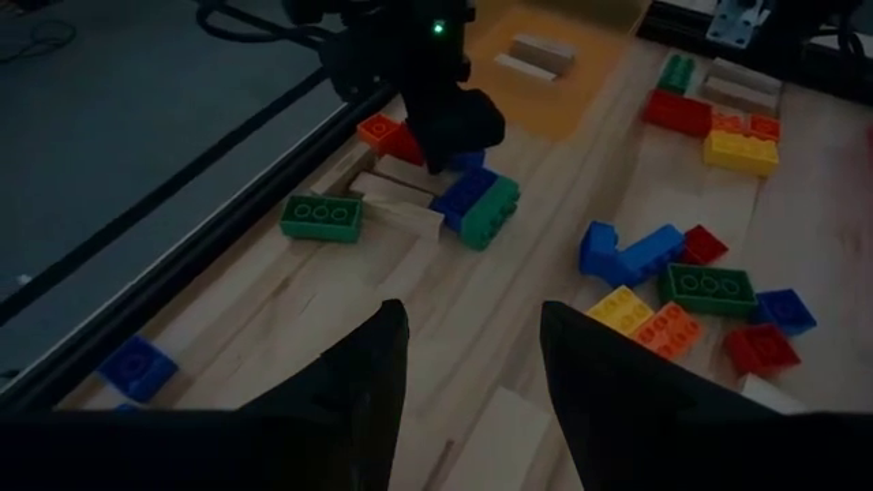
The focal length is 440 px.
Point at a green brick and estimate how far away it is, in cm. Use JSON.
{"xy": [319, 217], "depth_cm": 38.3}
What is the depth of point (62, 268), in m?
1.320
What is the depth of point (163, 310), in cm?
34.2
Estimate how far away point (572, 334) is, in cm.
8.8
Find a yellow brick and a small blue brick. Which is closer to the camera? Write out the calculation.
Yellow brick: pixel (619, 311), depth ≈ 33.2 cm
Small blue brick: pixel (138, 368), depth ≈ 29.2 cm
Comparison: 29.2 < 33.2
Closer to the camera: small blue brick
